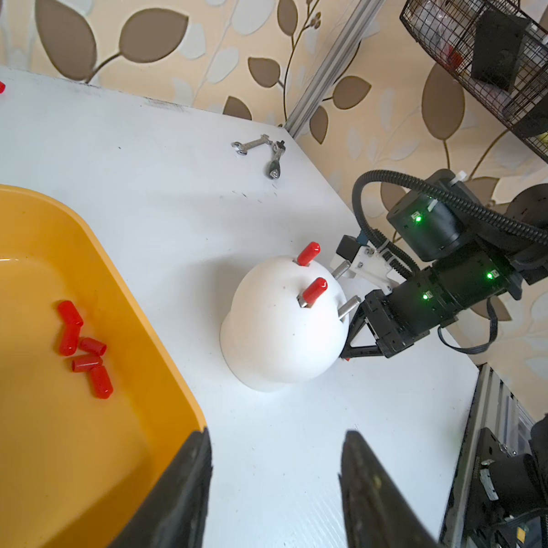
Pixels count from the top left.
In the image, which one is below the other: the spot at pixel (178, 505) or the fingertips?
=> the spot at pixel (178, 505)
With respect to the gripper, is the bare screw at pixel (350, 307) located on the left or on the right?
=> right
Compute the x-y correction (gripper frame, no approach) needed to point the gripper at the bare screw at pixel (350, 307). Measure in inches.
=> 2.5 in right and 2.2 in down
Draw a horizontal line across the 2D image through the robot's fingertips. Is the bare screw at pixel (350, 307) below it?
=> no
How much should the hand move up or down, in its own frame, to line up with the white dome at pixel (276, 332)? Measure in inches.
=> 2.6 in down
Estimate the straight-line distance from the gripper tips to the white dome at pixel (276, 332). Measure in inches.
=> about 6.2 in
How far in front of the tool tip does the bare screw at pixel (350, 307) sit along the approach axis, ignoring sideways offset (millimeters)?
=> about 161 mm
